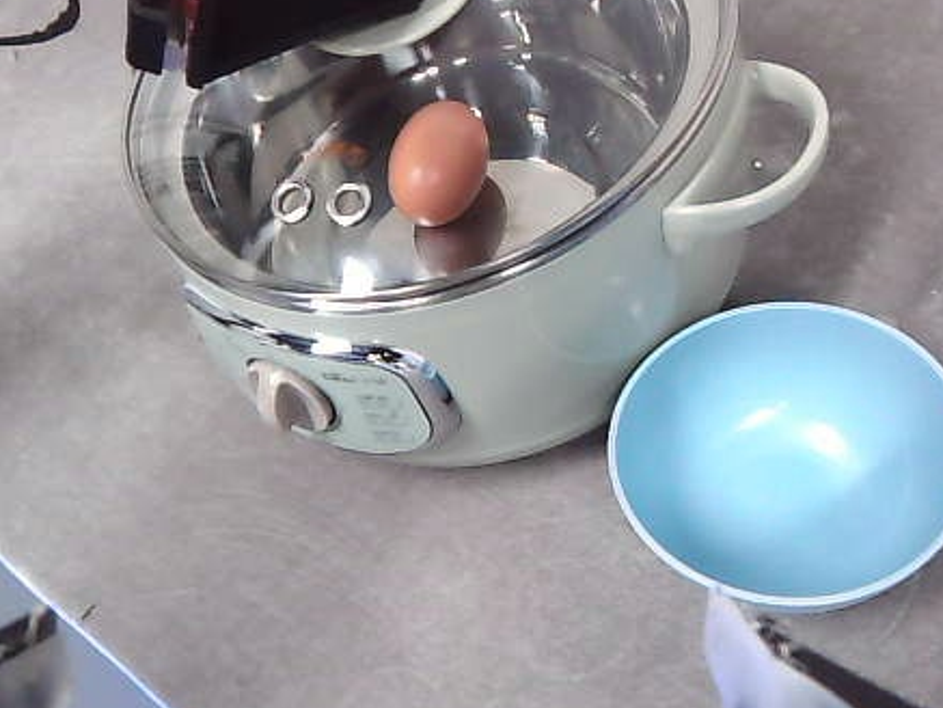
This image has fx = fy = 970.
From the camera's view, to sweep the steamer away from the gripper, do you sweep to the left?
no
In a coordinate system for this image where y increases upward, would the steamer get a lower y value than the reddish-brown egg near column 436, row 162?
yes
